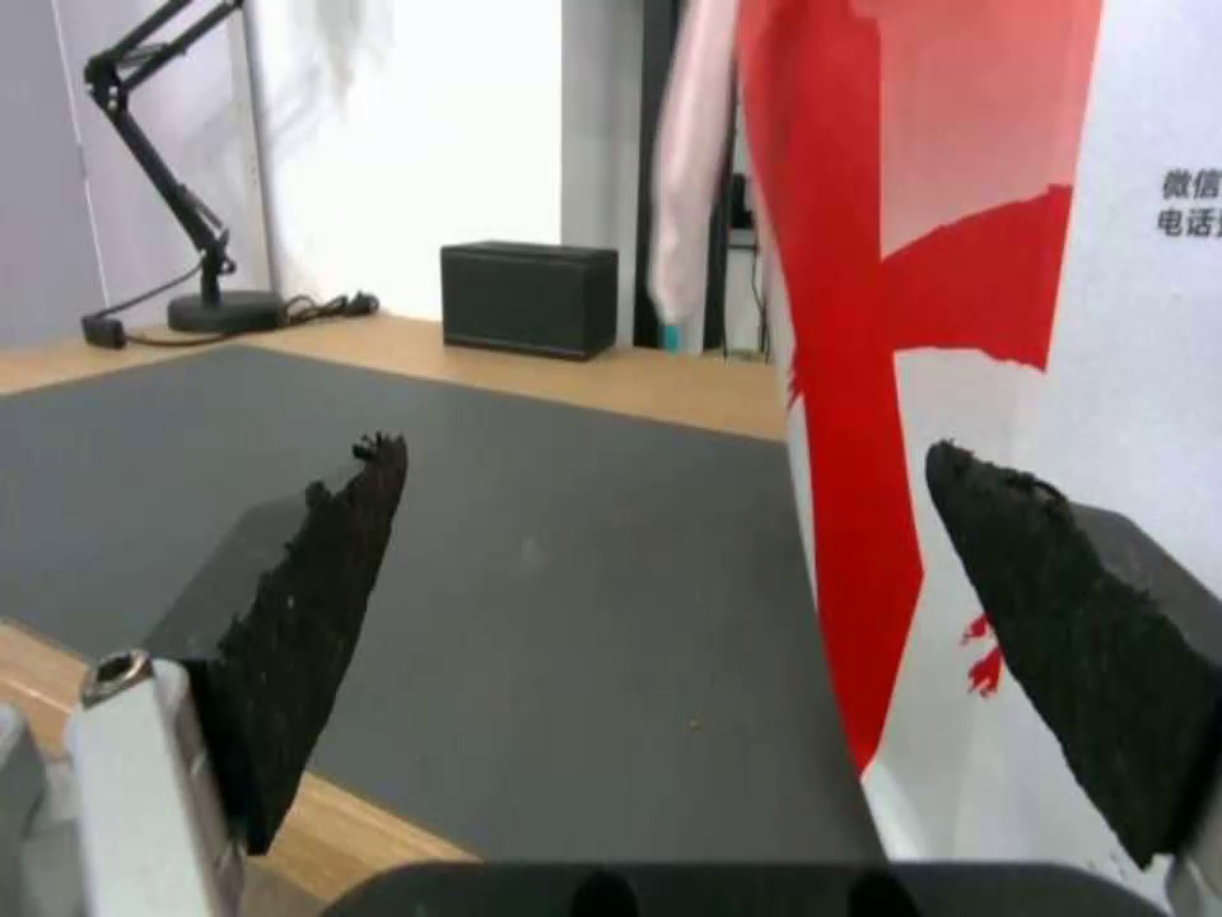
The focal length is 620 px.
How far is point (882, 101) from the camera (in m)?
0.177
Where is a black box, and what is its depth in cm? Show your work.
Pixel: (519, 297)
Edge pixels: (443, 294), (617, 306)
Apparent span = sqrt((617 - 443)^2 + (306 - 294)^2) = 174 px
Physical span ≈ 22.3 cm
Distance = focal length * physical span / apparent span = 620 * 22.3 / 174 = 79.5 cm
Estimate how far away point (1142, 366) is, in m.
0.149
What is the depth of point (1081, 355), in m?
0.155
